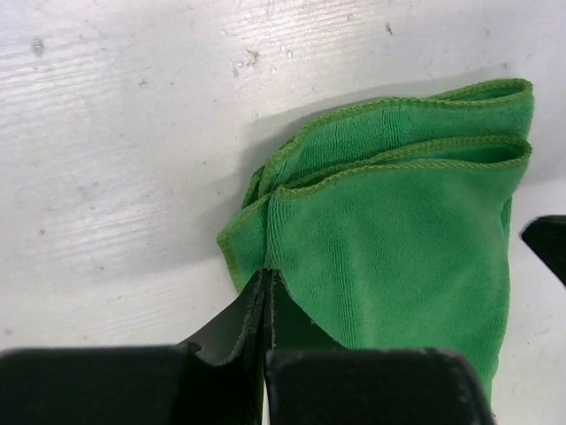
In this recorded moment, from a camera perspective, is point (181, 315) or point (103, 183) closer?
point (103, 183)

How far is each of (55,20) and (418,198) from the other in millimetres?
162

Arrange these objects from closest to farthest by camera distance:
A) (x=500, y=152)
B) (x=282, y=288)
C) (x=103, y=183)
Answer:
(x=282, y=288) < (x=103, y=183) < (x=500, y=152)

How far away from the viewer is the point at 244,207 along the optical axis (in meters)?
0.155

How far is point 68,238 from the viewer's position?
147mm

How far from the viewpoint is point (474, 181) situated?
168mm

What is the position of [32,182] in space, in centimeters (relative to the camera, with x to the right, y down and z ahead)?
(-10.1, -1.3, 13.4)

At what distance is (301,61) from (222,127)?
4.2 cm

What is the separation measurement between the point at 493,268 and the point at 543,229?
4.2 cm

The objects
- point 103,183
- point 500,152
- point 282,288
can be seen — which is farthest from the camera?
point 500,152

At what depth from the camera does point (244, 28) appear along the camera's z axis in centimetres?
13.1

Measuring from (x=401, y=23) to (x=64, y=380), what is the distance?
0.538ft

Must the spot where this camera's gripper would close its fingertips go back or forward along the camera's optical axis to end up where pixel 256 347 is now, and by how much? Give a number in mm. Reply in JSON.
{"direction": "back", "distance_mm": 77}

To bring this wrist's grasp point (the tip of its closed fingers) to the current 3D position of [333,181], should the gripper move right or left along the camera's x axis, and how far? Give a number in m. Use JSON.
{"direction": "right", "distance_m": 0.028}

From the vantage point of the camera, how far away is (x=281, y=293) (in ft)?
0.365

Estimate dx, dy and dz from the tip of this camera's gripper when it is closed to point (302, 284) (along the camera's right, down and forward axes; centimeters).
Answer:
(1.5, 1.0, 2.4)

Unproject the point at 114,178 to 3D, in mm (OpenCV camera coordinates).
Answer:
(-72, -15, 141)

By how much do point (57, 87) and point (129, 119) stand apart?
0.026 m

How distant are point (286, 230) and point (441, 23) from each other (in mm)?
113

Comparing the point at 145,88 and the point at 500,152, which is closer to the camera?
the point at 145,88

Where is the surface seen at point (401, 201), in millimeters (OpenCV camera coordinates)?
(55, -7, 167)

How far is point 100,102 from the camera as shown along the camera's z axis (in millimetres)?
129

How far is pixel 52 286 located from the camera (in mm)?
153

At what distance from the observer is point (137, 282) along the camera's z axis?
16.3 cm

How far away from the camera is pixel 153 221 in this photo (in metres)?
0.153

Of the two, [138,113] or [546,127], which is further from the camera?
[546,127]

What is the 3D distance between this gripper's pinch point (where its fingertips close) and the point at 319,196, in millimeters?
40
